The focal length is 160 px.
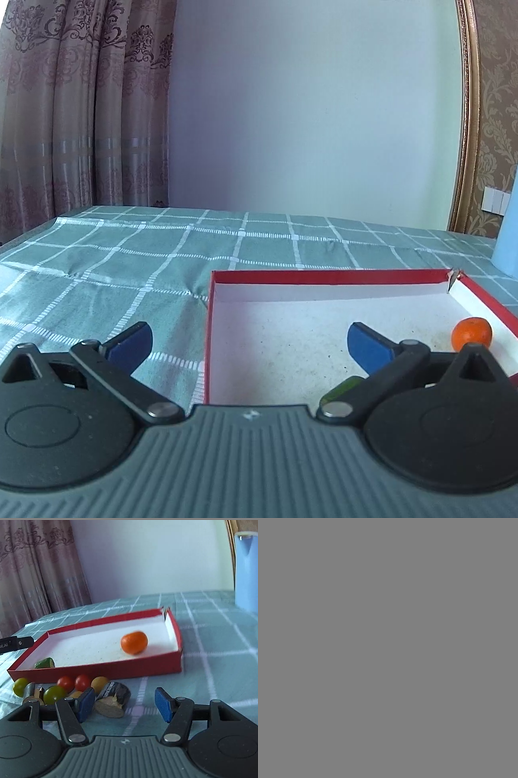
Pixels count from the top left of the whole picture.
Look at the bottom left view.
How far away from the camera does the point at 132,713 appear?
0.17m

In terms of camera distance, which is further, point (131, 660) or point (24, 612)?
point (24, 612)

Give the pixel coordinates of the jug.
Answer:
[255, 573]

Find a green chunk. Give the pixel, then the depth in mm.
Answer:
[45, 663], 262 mm

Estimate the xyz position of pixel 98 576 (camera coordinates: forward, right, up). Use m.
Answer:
(1.311, -0.265, 0.635)

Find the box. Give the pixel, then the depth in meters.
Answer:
[105,672], 0.218 meters

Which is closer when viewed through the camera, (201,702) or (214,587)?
(201,702)

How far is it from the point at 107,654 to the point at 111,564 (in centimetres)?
114.2

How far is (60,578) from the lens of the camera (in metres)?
1.20

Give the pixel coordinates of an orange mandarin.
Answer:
(134,642)

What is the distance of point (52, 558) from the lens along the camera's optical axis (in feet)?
3.61

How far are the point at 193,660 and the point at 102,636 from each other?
21.4 cm

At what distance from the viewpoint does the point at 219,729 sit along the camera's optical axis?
0.06 metres

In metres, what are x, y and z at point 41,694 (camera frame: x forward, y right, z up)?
(0.195, -0.121, -0.062)

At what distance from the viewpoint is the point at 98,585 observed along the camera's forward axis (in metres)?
1.36

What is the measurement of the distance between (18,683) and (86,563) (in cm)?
136.1

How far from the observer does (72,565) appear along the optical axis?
1.26 metres

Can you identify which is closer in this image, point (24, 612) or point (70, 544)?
point (24, 612)

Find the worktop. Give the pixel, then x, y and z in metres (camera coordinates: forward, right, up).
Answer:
[235, 663], at (0.200, 0.156, -0.021)

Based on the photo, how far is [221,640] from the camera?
0.858ft

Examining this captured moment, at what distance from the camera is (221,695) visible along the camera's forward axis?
162 millimetres

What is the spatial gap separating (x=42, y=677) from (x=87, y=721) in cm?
12.3
